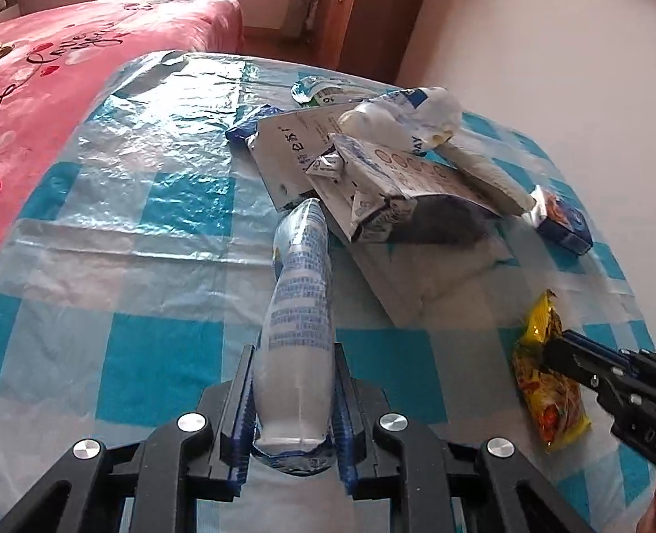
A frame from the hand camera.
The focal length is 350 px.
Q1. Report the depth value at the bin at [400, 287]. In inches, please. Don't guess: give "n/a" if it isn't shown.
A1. n/a

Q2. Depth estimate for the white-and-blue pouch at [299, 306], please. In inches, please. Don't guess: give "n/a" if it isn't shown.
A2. 4.1

